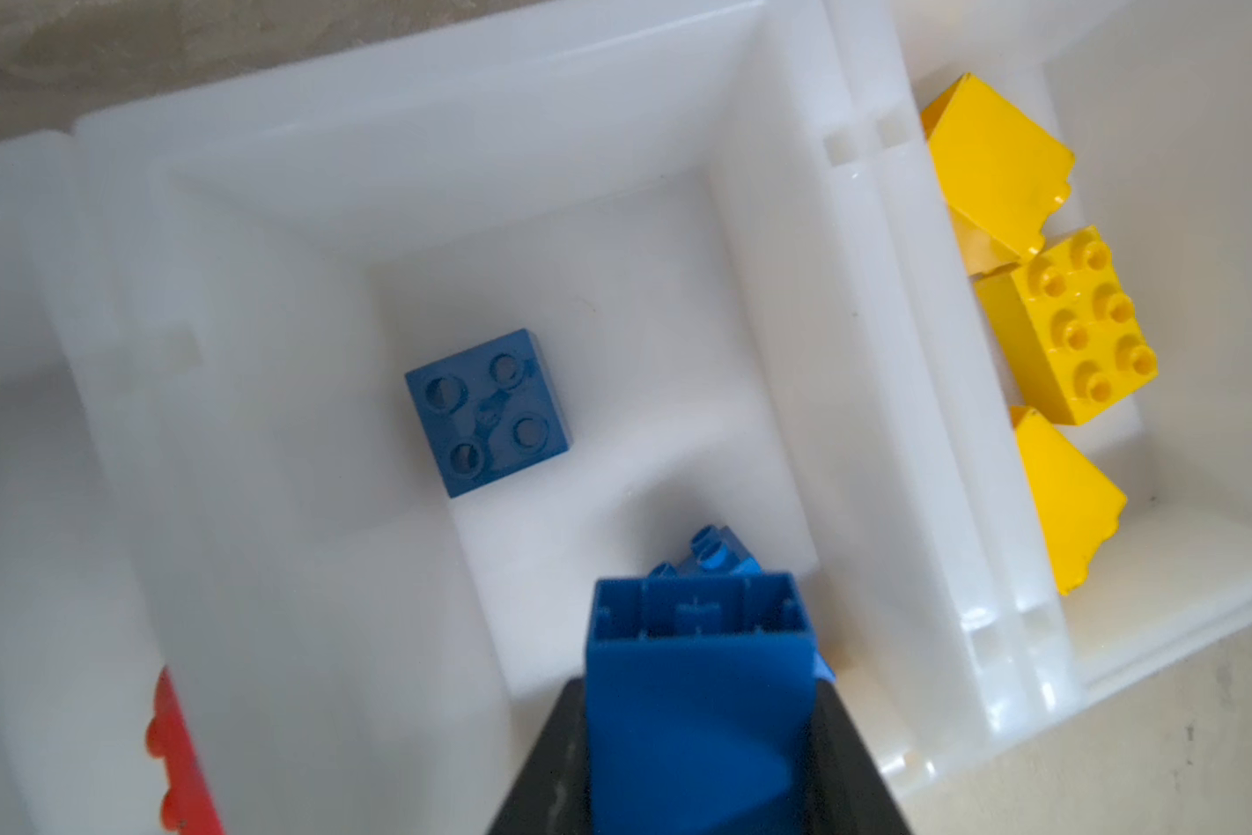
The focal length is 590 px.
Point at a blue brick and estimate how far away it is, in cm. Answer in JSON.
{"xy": [482, 393], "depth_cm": 14.9}
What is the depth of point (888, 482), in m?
0.12
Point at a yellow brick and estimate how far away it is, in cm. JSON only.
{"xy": [1004, 166], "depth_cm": 15.9}
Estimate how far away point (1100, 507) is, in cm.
16.2
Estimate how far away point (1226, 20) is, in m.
0.14
